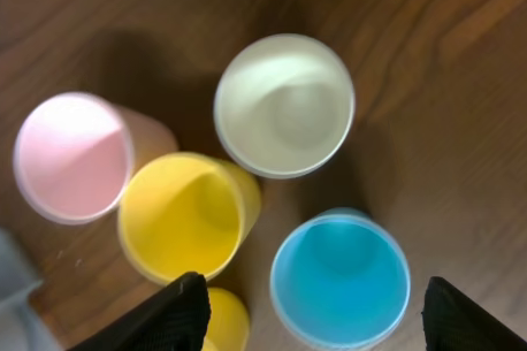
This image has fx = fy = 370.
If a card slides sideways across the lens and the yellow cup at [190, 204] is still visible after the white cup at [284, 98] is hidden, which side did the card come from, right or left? right
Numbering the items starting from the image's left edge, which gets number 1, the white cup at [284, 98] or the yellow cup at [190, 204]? the yellow cup
